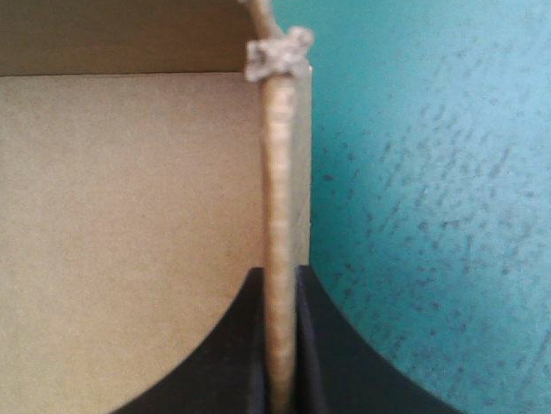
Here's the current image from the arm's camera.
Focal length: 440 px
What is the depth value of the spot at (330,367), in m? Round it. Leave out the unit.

0.07

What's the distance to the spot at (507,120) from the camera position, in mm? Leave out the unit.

200

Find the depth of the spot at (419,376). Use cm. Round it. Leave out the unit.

20

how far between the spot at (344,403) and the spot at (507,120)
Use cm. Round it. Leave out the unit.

18

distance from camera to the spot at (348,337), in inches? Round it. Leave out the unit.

3

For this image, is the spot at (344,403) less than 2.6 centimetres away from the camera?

no

